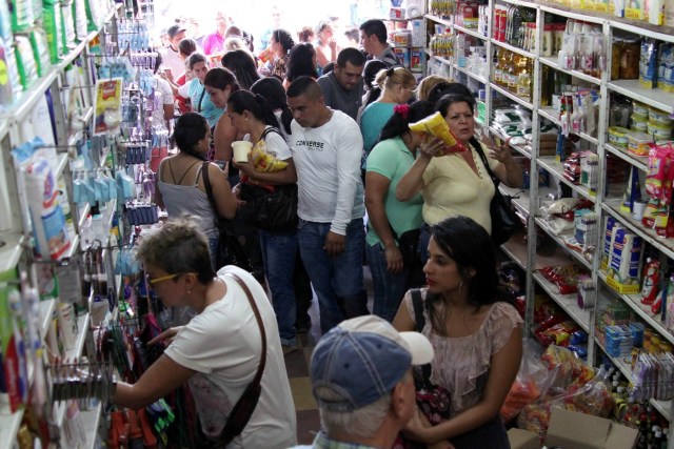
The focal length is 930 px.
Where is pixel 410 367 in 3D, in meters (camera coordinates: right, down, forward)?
(0.16, 0.32, 2.04)

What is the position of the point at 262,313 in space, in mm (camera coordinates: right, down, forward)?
(-236, 285, 2949)

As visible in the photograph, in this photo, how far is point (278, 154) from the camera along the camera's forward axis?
5195 millimetres

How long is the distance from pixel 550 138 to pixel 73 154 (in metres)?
3.55

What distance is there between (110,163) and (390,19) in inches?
229

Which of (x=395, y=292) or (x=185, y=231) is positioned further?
(x=395, y=292)

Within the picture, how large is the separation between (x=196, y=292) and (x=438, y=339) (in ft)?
2.59

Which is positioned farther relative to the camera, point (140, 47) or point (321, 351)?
point (140, 47)

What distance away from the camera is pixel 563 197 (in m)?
5.62

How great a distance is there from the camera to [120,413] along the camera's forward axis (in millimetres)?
3629

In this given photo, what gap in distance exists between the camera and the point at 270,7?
40.8 feet

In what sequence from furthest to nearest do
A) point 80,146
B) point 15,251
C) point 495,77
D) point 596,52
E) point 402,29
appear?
point 402,29
point 495,77
point 596,52
point 80,146
point 15,251

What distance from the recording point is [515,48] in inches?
235

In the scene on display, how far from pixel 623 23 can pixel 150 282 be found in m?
2.63

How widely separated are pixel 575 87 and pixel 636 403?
1847 mm

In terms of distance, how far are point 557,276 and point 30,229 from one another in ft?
12.7

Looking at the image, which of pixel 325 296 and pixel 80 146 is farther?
pixel 325 296

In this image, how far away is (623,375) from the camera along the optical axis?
4.81 m

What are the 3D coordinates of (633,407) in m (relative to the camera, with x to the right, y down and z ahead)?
(1.43, 0.88, 4.48)

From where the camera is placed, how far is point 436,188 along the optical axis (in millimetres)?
4445

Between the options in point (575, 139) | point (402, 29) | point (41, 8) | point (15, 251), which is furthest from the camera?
point (402, 29)

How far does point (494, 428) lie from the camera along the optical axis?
9.98ft

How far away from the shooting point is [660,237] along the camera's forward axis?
13.3 ft
